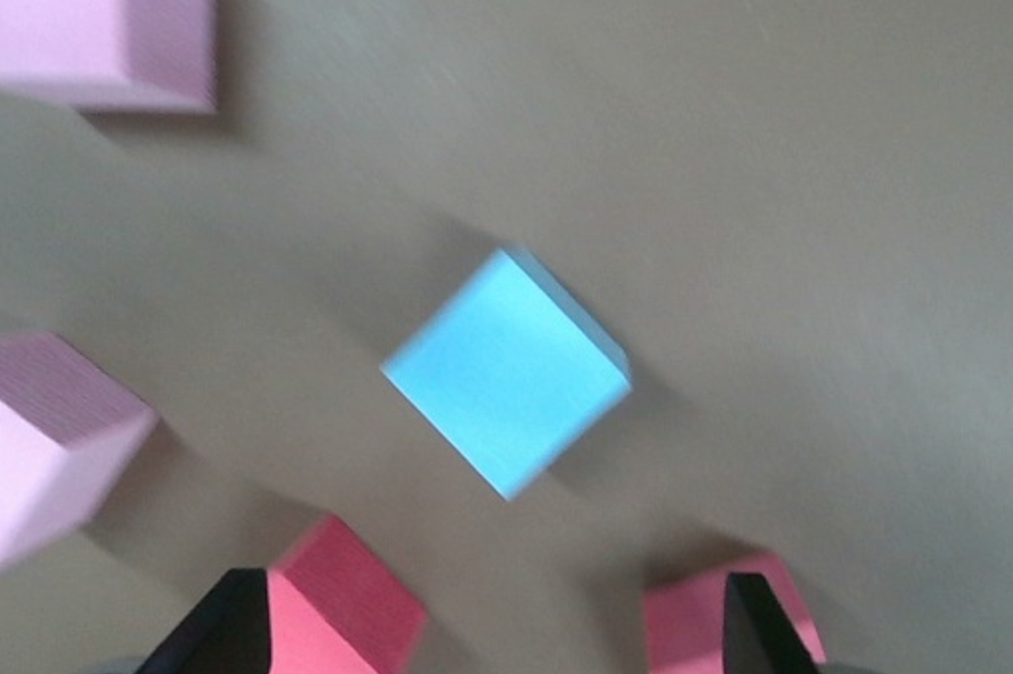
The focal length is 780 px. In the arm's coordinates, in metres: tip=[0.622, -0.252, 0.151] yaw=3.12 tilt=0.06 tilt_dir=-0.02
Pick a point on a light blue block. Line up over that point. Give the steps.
Light blue block: at (509, 369)
Spot straight below the gripper: (533, 481)
Error right in the picture: about -0.008 m
Error up in the picture: about 0.038 m
Picture right, in the arm's axes = (cos(yaw), sin(yaw)) = (cos(3.12), sin(3.12)) = (-1.000, 0.022)
Picture up, in the arm's axes = (-sin(yaw), cos(yaw)) = (-0.022, -1.000)
Move = error right * picture right + error up * picture up = -0.008 * (-1.000, 0.022) + 0.038 * (-0.022, -1.000) = (0.007, -0.038) m
New position = tip + move = (0.622, -0.252) + (0.007, -0.038) = (0.629, -0.290) m
Distance to move = sqrt(0.007^2 + (-0.038)^2) = 0.039 m
Lined up before the move (within 0.02 m)? 0.039 >= 0.02, so no
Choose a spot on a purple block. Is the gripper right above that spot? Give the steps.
Purple block: at (16, 433)
Spot straight below the gripper: (533, 481)
Error right in the picture: about -0.187 m
Error up in the picture: about 0.015 m
Picture right, in the arm's axes = (cos(yaw), sin(yaw)) = (cos(3.12), sin(3.12)) = (-1.000, 0.022)
Picture up, in the arm's axes = (-sin(yaw), cos(yaw)) = (-0.022, -1.000)
Move = error right * picture right + error up * picture up = -0.187 * (-1.000, 0.022) + 0.015 * (-0.022, -1.000) = (0.187, -0.019) m
New position = tip + move = (0.622, -0.252) + (0.187, -0.019) = (0.809, -0.271) m
Distance to move = sqrt(0.187^2 + (-0.019)^2) = 0.188 m
Lined up (within 0.02 m)? 0.188 >= 0.02, so no
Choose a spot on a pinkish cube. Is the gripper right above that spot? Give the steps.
Pinkish cube: at (686, 609)
Spot straight below the gripper: (533, 481)
Error right in the picture: about 0.055 m
Error up in the picture: about -0.063 m
Picture right, in the arm's axes = (cos(yaw), sin(yaw)) = (cos(3.12), sin(3.12)) = (-1.000, 0.022)
Picture up, in the arm's axes = (-sin(yaw), cos(yaw)) = (-0.022, -1.000)
Move = error right * picture right + error up * picture up = 0.055 * (-1.000, 0.022) + (-0.063) * (-0.022, -1.000) = (-0.054, 0.064) m
New position = tip + move = (0.622, -0.252) + (-0.054, 0.064) = (0.568, -0.188) m
Distance to move = sqrt((-0.054)^2 + 0.064^2) = 0.084 m
Lined up (within 0.02 m)? 0.084 >= 0.02, so no
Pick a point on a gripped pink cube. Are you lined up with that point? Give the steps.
Gripped pink cube: at (74, 0)
Spot straight below the gripper: (533, 481)
Error right in the picture: about -0.152 m
Error up in the picture: about 0.164 m
Picture right, in the arm's axes = (cos(yaw), sin(yaw)) = (cos(3.12), sin(3.12)) = (-1.000, 0.022)
Picture up, in the arm's axes = (-sin(yaw), cos(yaw)) = (-0.022, -1.000)
Move = error right * picture right + error up * picture up = -0.152 * (-1.000, 0.022) + 0.164 * (-0.022, -1.000) = (0.148, -0.167) m
New position = tip + move = (0.622, -0.252) + (0.148, -0.167) = (0.770, -0.419) m
Distance to move = sqrt(0.148^2 + (-0.167)^2) = 0.223 m
Lined up (within 0.02 m)? 0.223 >= 0.02, so no
